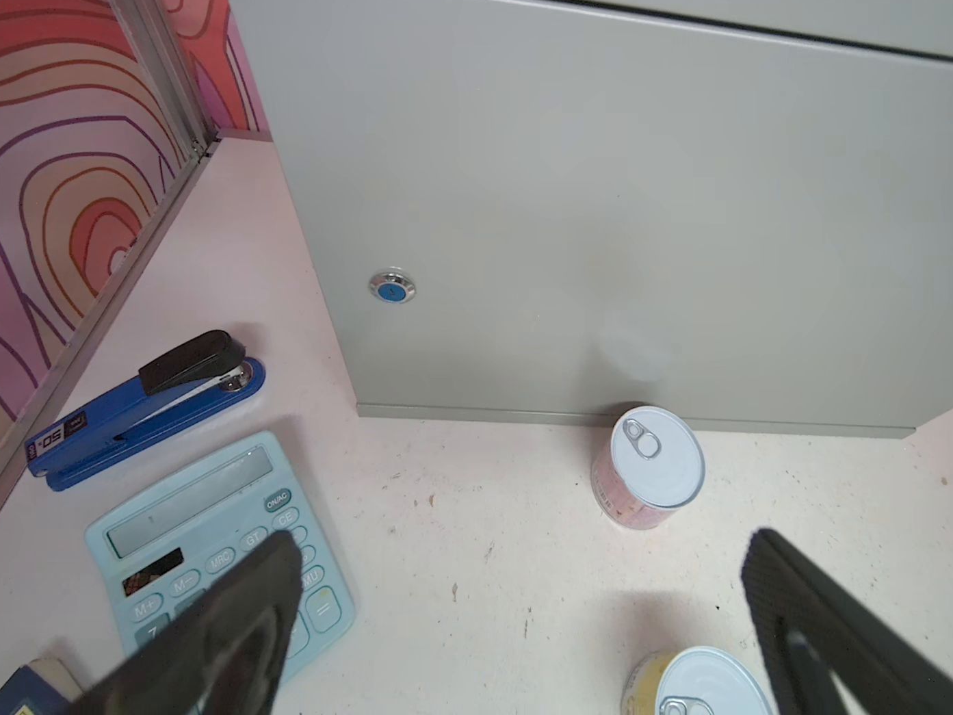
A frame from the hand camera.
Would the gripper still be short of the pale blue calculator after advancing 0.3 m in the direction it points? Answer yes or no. No
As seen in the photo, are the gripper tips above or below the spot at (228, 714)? Above
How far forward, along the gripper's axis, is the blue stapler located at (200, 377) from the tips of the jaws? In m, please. 0.235
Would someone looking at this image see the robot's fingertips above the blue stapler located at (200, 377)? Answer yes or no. No
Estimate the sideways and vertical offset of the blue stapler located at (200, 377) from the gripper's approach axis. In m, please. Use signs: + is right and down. [-0.247, 0.124]
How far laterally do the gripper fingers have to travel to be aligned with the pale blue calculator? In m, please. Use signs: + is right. -0.234
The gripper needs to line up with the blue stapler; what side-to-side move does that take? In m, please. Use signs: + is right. -0.247
